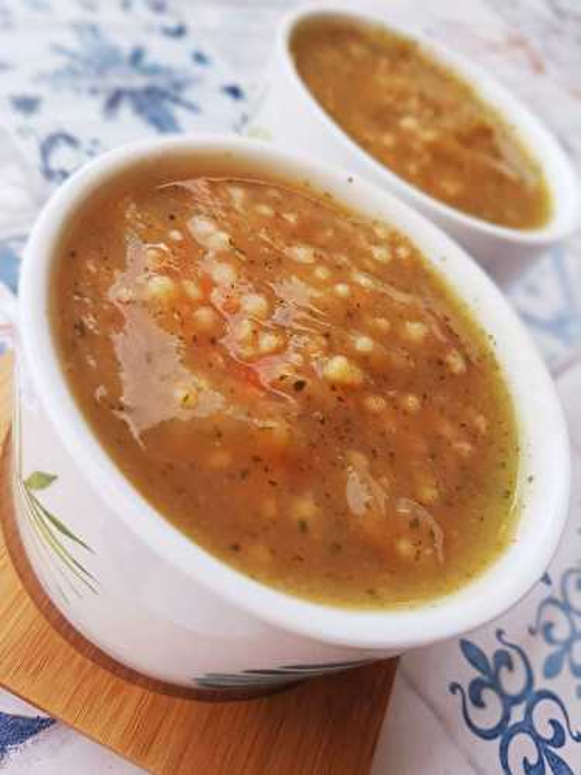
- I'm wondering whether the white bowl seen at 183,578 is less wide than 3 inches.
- no
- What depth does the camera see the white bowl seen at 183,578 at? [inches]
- It's roughly 10.8 inches from the lens.
